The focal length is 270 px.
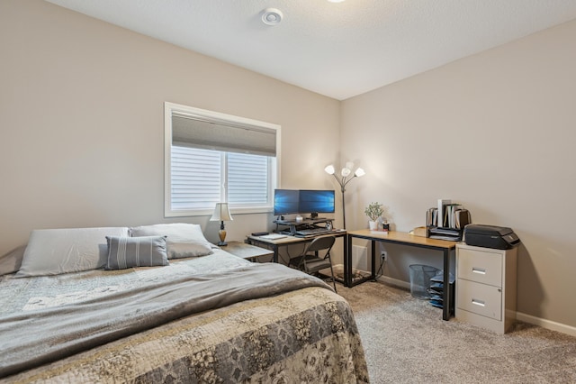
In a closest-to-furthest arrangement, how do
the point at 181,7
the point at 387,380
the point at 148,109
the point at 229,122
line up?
the point at 387,380, the point at 181,7, the point at 148,109, the point at 229,122

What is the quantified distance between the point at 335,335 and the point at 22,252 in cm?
223

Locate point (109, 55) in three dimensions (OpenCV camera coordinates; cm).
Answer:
(-159, -121, 244)

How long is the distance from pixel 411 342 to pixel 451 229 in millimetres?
1259

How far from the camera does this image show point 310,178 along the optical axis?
3.99 meters

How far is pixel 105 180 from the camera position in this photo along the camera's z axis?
2.43 metres

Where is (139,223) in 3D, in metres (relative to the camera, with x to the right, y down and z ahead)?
(-1.41, 0.30, 2.61)

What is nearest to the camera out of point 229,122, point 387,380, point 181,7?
point 387,380

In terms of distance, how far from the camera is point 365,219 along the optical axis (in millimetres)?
4043

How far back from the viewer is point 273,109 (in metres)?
3.58

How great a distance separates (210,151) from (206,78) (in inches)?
31.2

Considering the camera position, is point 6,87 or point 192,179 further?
point 192,179

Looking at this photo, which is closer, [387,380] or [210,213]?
[387,380]

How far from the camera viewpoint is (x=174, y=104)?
2.78 metres

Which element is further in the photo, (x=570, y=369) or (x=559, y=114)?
(x=559, y=114)

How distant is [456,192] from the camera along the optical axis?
3094 millimetres

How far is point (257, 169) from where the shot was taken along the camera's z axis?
3561 mm

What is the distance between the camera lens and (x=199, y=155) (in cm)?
308

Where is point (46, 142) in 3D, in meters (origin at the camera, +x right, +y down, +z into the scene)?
(-1.92, -0.39, 2.18)

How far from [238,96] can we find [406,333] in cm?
298

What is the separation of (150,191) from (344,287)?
2535mm

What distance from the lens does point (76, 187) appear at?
2.30 metres

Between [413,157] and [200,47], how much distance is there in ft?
9.16
